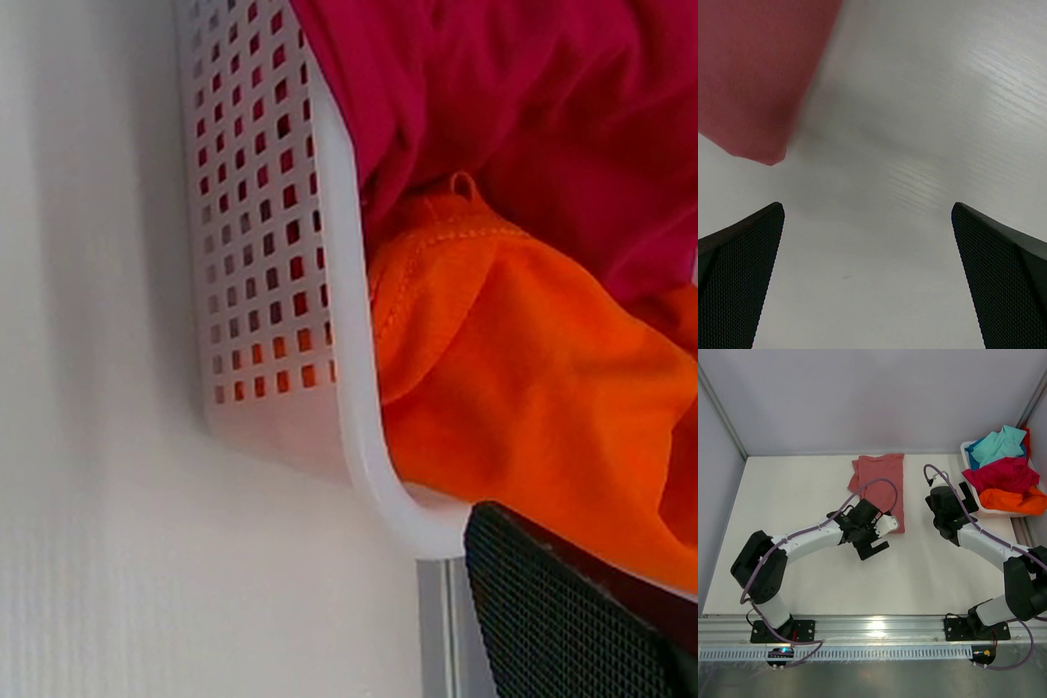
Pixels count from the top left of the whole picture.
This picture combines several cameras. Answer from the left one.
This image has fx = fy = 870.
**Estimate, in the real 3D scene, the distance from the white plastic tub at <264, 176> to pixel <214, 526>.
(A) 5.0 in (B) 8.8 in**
(A) 5.0 in

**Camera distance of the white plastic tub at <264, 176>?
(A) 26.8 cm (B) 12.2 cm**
(A) 26.8 cm

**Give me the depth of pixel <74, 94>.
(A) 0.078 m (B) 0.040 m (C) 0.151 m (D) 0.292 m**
(D) 0.292 m

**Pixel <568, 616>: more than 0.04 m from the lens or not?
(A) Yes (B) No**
(A) Yes

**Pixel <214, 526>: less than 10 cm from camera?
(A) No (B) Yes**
(A) No

